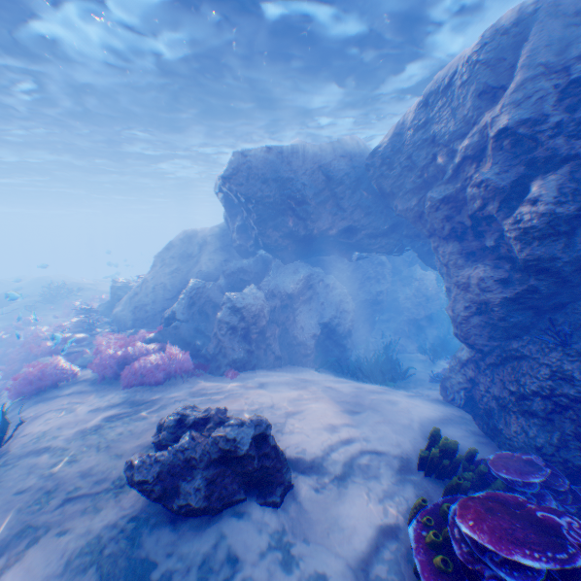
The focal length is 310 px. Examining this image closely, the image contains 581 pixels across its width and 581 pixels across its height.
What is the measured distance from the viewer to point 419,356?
15.0 m

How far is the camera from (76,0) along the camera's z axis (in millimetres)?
8949

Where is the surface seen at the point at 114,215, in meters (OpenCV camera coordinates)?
(-37.04, -15.87, 64.68)

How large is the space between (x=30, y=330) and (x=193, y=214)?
5420cm

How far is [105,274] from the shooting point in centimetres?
7060

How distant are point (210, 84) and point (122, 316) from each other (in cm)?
1103

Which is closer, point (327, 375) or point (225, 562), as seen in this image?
point (225, 562)

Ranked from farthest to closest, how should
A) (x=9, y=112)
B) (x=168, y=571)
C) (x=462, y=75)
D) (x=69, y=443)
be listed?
(x=9, y=112) > (x=462, y=75) > (x=69, y=443) > (x=168, y=571)

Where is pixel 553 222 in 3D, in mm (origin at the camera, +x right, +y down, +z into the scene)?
(4412, -1156, 5251)

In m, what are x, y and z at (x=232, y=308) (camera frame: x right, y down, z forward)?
(-1.77, 0.54, 9.46)

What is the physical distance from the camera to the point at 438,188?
7.55 m

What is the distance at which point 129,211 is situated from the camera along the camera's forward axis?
2320 inches

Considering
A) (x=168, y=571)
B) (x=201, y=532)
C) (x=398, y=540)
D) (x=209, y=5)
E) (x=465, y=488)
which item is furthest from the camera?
(x=209, y=5)

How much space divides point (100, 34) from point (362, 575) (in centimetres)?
1565

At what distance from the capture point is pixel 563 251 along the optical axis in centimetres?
544

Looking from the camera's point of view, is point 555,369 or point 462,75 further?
point 462,75

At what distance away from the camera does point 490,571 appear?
3.06m

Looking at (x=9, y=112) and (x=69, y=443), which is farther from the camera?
(x=9, y=112)

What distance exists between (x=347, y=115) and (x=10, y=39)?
14.9 meters

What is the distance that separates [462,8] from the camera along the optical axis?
980cm

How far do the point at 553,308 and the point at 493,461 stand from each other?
3.19 meters

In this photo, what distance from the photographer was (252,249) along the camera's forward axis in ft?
40.3

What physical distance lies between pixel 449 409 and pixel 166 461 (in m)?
6.87
